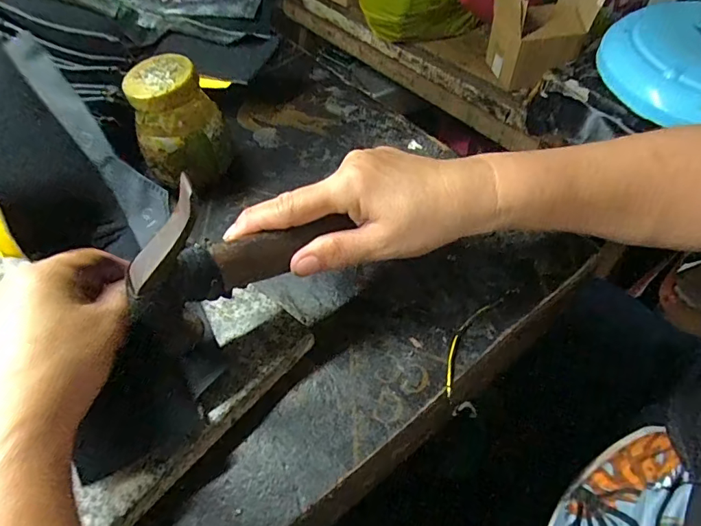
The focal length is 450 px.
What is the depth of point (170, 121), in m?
0.337
